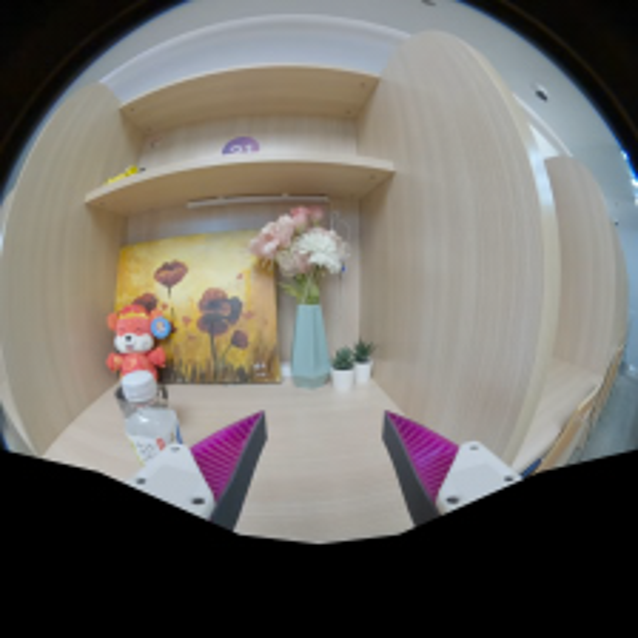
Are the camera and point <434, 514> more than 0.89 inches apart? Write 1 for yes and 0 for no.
1
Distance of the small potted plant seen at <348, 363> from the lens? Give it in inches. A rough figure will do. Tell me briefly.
Roughly 23 inches.
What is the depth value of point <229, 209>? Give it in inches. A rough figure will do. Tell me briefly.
Roughly 25 inches from the viewpoint.
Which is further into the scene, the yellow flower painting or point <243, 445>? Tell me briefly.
The yellow flower painting.
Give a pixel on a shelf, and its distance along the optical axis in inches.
<243, 183>, 20 inches
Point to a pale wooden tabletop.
<314, 422>
